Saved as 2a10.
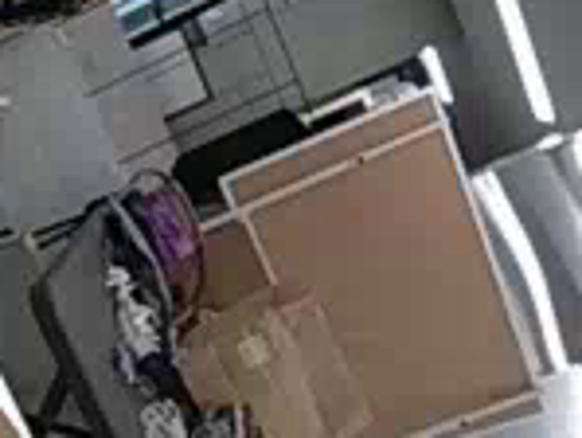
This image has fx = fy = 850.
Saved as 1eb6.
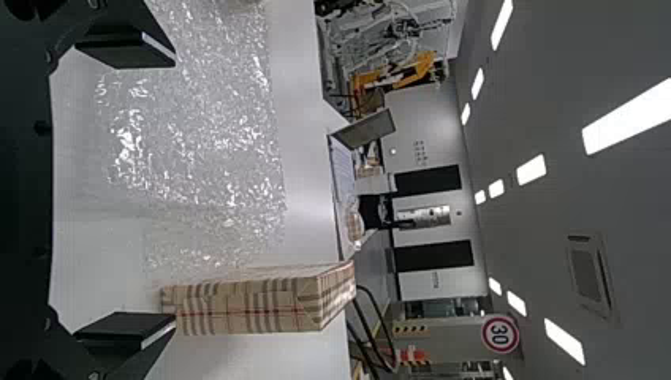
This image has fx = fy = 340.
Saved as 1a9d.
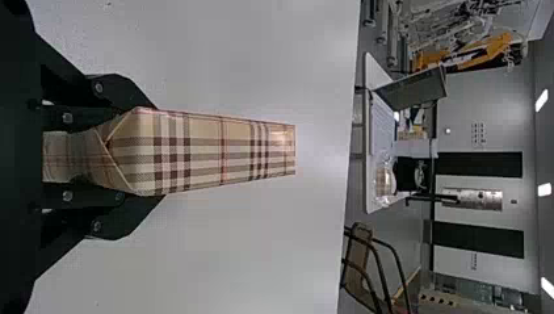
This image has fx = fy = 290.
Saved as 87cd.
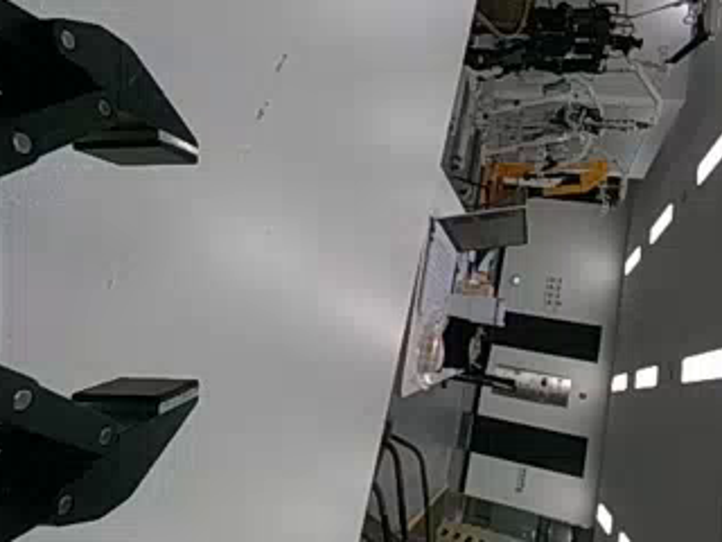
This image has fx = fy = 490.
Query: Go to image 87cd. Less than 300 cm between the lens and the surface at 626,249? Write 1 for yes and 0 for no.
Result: 0
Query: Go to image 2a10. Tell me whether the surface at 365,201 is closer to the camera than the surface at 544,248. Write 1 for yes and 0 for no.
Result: 1
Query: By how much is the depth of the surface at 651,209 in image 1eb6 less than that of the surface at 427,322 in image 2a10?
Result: 91 cm.
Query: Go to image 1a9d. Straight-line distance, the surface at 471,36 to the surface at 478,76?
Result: About 312 cm.
